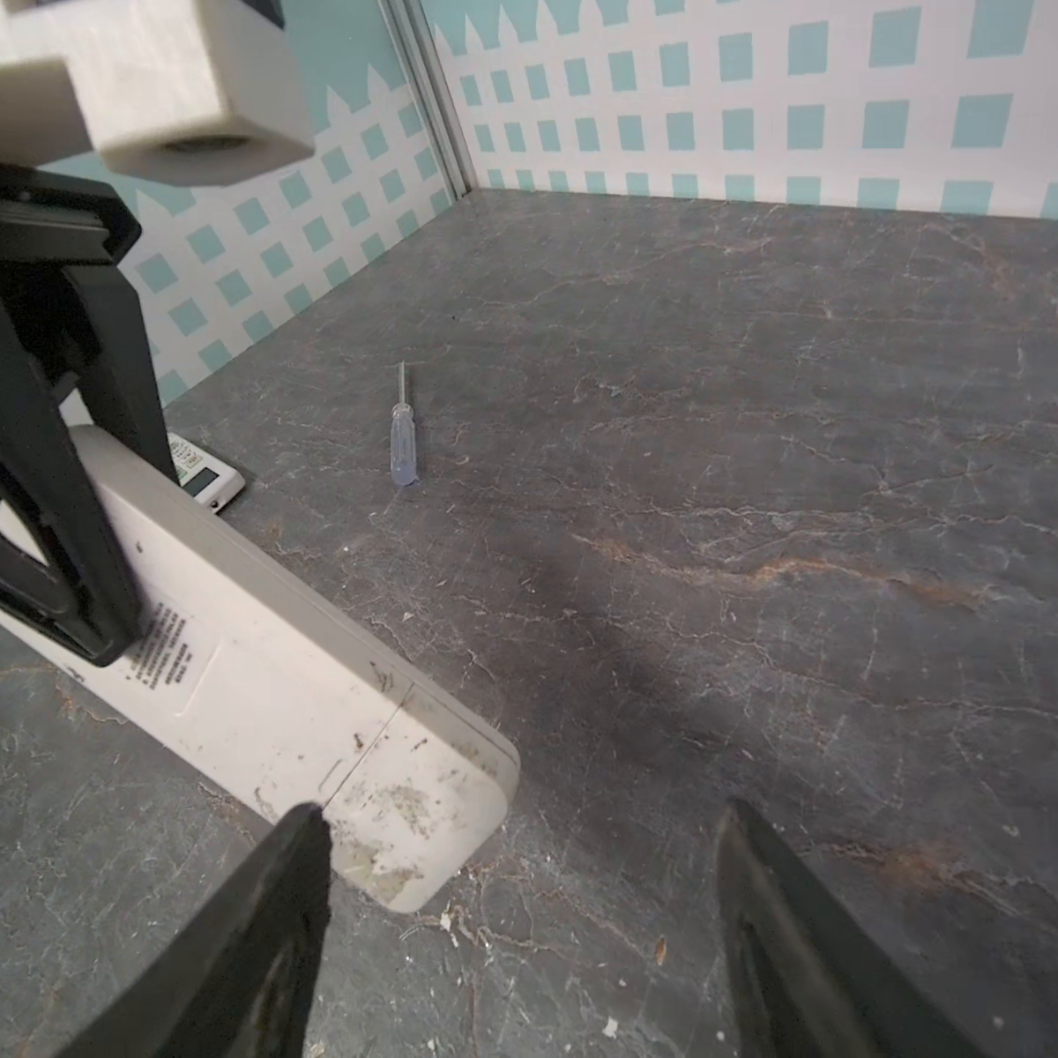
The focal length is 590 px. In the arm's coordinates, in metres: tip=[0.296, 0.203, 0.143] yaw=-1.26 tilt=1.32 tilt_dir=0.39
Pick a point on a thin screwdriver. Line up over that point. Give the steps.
Thin screwdriver: at (404, 453)
Spot straight below the gripper: (648, 1014)
Gap right in the image ≈ -0.112 m
Gap up in the image ≈ 0.281 m
Image right, in the arm's axes = (cos(yaw), sin(yaw)) = (cos(-1.26), sin(-1.26)) = (0.306, -0.952)
Image up, in the arm's axes = (-sin(yaw), cos(yaw)) = (0.952, 0.306)
Move = gap right · image right + gap up · image up = -0.112 · (0.306, -0.952) + 0.281 · (0.952, 0.306) = (0.233, 0.193) m
New position = tip + move = (0.296, 0.203) + (0.233, 0.193) = (0.529, 0.396) m
Length of the move = √(0.233² + 0.193²) = 0.303 m
Lined up before the move (within 0.02 m)? 0.303 ≥ 0.02, so no
